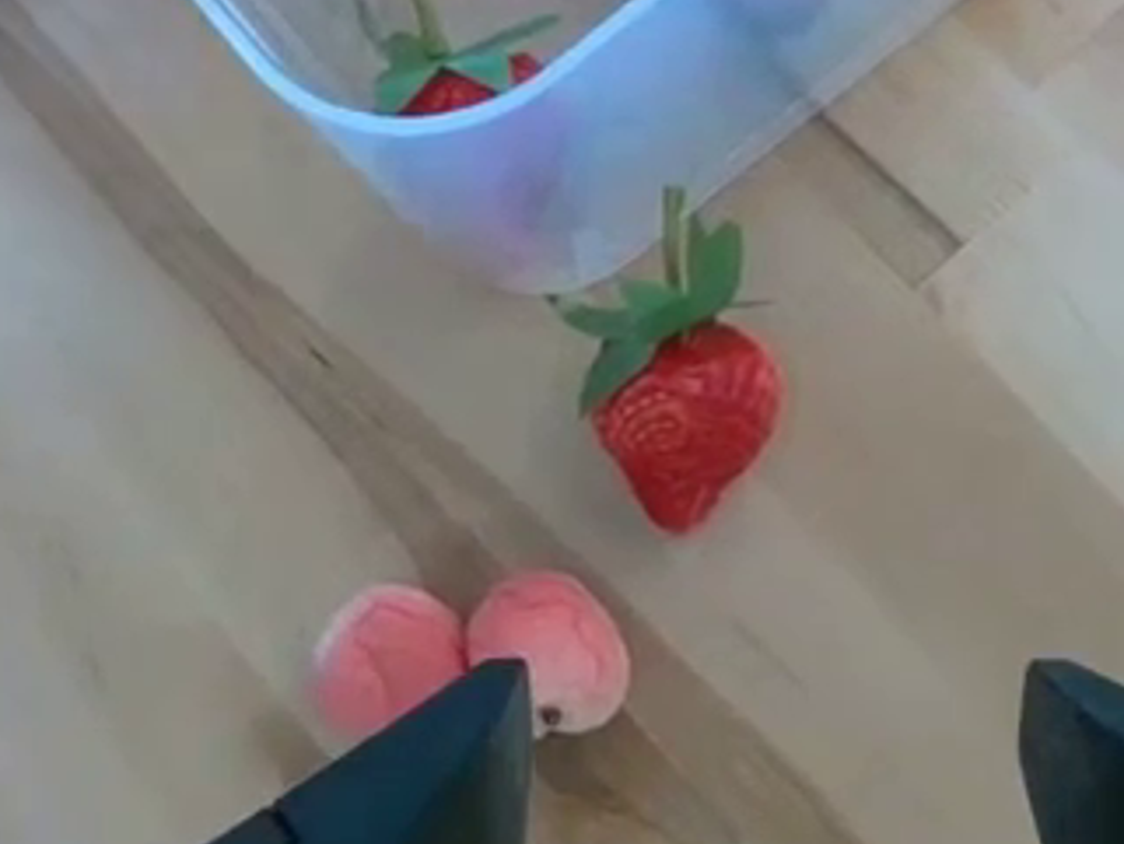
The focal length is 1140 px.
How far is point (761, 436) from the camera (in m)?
0.186
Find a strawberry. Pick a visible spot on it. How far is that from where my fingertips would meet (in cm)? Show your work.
Where the fingertips would meet: pixel (815, 713), depth ≈ 10.9 cm
Strawberry: pixel (684, 379), depth ≈ 17.8 cm
Forward = object depth − fingertip depth = 17.8 − 10.9 = 6.9 cm
Right of the fingertips ≈ -1.4 cm
Down from the fingertips ≈ -4.0 cm
Straight-line distance = √(forward² + right² + down²) = √(6.9² + (-1.4)² + (-4.0)²) = 8.1 cm
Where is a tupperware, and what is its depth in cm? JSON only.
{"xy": [698, 47], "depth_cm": 14.8}
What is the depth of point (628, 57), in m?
0.136
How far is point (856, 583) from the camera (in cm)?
19.8
